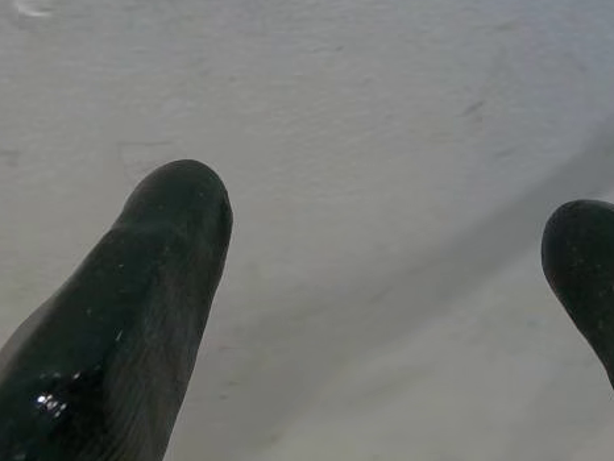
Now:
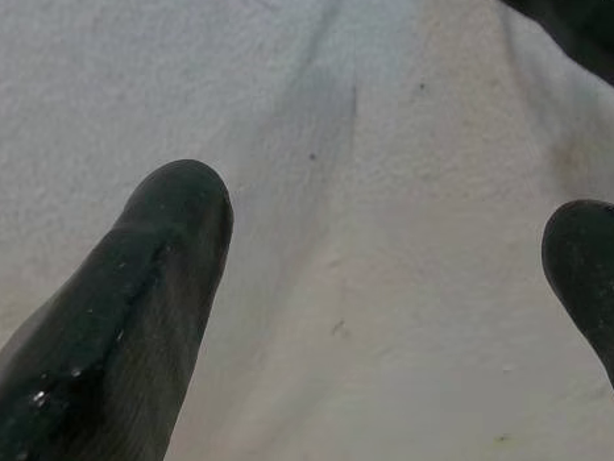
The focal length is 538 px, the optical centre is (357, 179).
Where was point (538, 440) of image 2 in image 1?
hidden
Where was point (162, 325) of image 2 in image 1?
on the gripper
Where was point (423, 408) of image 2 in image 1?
[519, 228]
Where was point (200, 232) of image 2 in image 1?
on the gripper
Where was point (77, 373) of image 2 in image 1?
on the gripper
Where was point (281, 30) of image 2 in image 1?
out of view
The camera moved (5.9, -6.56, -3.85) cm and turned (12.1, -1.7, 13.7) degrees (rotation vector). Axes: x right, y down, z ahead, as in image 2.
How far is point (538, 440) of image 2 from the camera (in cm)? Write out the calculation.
In image 1: hidden, so can't triangulate
Depth by eye ≈ 31.3 cm
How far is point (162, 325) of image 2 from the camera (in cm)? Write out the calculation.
In image 1: it moves with the camera, so can't triangulate
Depth by eye ≈ 7.0 cm
